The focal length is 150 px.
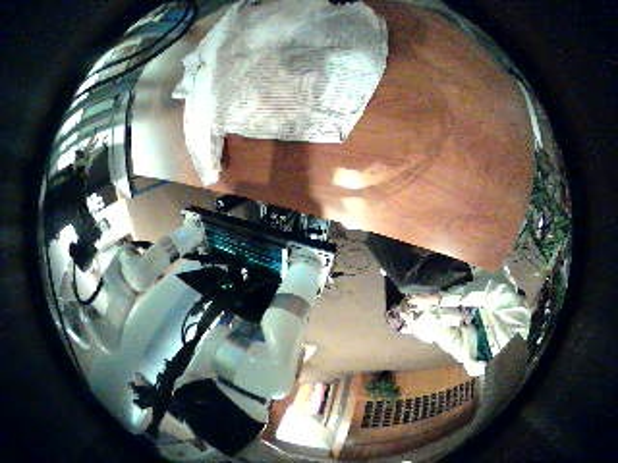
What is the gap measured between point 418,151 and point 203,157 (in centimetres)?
40.4

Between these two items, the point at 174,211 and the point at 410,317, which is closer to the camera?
the point at 410,317

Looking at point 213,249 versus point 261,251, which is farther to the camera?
point 213,249

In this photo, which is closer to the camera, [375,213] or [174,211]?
[375,213]

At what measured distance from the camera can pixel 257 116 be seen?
203 millimetres

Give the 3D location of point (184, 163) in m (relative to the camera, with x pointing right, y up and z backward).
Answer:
(-0.334, 0.181, -0.311)

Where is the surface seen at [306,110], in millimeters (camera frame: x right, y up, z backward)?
(3, 178, -184)

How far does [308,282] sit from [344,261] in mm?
981

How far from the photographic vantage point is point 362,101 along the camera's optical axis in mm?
162

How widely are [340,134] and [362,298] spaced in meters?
1.580

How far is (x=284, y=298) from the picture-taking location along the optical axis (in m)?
0.286

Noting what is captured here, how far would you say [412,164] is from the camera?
7.19 inches

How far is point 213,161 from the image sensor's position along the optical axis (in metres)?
0.247

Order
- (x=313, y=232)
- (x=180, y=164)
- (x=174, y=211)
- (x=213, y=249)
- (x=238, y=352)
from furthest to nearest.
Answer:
(x=174, y=211)
(x=313, y=232)
(x=213, y=249)
(x=180, y=164)
(x=238, y=352)

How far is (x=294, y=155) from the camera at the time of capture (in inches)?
9.17

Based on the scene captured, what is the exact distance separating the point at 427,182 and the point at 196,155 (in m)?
0.464

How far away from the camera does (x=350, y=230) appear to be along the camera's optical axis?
1.084 m

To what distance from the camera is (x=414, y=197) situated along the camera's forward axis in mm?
204

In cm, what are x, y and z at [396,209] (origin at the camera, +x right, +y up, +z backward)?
(15.8, 3.2, -22.2)

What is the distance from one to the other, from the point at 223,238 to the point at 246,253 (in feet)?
0.337

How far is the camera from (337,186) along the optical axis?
237 millimetres

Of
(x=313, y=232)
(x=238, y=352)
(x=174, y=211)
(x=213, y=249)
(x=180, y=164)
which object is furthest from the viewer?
(x=174, y=211)

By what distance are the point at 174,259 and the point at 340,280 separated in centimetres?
131.6
